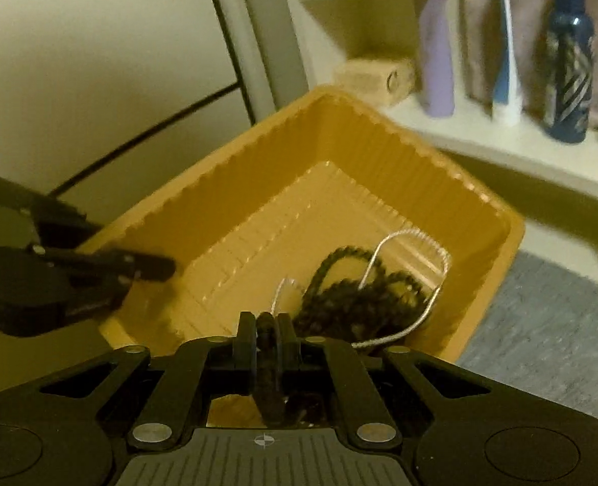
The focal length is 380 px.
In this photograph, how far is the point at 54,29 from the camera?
0.951ft

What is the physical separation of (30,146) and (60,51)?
0.106 meters

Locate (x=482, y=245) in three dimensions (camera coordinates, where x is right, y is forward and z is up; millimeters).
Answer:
(148, 284, -3)

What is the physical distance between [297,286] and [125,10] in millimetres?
348

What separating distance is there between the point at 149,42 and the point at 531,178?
44.0 cm

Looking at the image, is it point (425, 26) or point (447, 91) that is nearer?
point (425, 26)

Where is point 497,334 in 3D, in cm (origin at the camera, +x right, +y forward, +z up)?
(14.5, 24.8, -6.7)

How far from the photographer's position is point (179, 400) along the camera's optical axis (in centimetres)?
6.5

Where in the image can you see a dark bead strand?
(272,394)

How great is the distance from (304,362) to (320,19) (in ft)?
1.086

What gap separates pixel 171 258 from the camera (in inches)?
10.00

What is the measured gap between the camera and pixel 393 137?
0.295 m

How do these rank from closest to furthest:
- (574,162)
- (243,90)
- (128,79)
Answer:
(574,162), (128,79), (243,90)

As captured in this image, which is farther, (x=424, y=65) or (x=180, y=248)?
(x=424, y=65)

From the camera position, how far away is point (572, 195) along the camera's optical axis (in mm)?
307

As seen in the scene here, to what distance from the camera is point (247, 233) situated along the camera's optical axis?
295 mm

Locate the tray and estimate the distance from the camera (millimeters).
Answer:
[265, 142], 279 millimeters

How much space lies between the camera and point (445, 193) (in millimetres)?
290

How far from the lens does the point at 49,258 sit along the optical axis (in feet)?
0.509
